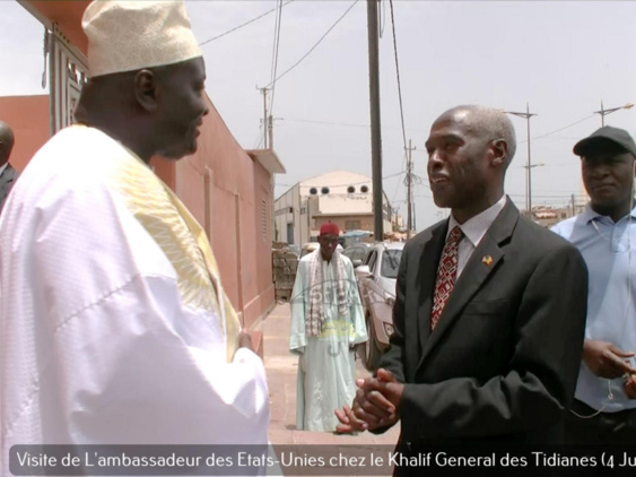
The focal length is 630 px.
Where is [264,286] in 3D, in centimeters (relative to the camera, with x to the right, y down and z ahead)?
(-122, 111, 1451)

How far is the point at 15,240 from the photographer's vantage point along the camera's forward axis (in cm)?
112

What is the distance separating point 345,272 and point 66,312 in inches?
181

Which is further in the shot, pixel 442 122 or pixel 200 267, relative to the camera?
pixel 442 122

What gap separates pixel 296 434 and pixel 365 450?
2.60ft

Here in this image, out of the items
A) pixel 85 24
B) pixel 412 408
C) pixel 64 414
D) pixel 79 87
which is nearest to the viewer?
pixel 64 414

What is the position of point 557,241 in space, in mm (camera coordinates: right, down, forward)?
(671, 8, 1735)

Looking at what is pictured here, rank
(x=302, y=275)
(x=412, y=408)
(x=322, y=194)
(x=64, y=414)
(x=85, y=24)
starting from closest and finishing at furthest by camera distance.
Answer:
(x=64, y=414) < (x=85, y=24) < (x=412, y=408) < (x=302, y=275) < (x=322, y=194)

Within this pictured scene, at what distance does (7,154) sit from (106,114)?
216cm

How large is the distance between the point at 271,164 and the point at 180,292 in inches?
539

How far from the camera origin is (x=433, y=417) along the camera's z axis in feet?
5.47

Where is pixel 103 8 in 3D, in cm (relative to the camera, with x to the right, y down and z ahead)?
(-44, -47, 129)

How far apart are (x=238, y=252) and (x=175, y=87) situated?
8.72 m

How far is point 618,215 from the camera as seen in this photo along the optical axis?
8.01 ft

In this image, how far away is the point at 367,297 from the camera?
933 centimetres

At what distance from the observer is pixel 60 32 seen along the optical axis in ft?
10.9

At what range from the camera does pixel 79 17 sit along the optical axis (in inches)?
135

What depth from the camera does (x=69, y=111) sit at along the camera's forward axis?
315cm

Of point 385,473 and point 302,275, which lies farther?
point 302,275

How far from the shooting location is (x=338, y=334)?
217 inches

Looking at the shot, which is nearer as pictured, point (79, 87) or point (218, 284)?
point (218, 284)

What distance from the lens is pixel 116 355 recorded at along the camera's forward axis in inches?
40.9

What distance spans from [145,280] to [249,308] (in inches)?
390
